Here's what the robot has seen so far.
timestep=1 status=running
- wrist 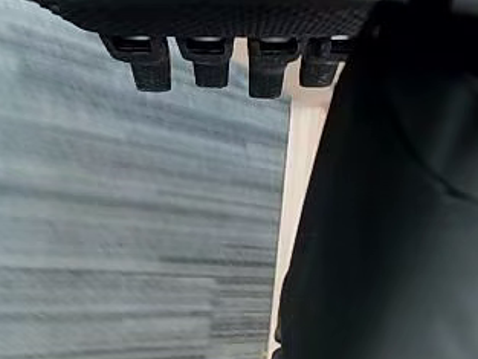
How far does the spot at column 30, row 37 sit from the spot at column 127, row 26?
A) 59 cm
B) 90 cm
A

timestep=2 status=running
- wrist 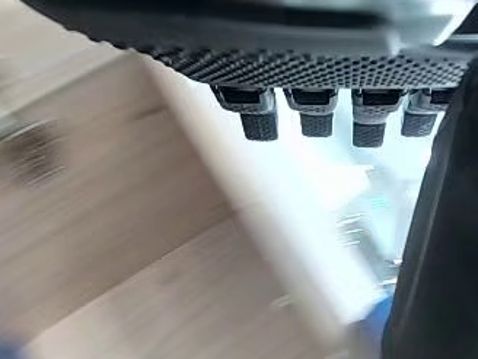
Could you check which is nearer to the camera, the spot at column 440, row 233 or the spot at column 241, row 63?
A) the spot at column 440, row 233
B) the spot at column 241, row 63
A

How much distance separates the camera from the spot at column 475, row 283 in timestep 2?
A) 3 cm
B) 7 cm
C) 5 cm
C

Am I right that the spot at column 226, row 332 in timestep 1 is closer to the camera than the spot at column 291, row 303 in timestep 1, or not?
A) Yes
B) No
B

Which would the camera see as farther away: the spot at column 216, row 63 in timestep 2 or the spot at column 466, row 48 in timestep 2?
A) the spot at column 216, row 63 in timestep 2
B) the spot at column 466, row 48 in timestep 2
A

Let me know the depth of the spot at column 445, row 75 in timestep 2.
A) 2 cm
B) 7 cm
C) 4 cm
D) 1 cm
B

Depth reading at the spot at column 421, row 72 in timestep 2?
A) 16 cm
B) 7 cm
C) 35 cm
B

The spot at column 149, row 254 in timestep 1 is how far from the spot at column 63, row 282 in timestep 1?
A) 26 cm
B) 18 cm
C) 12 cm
C

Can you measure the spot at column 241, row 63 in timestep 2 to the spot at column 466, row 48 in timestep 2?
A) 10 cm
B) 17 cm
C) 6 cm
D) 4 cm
D

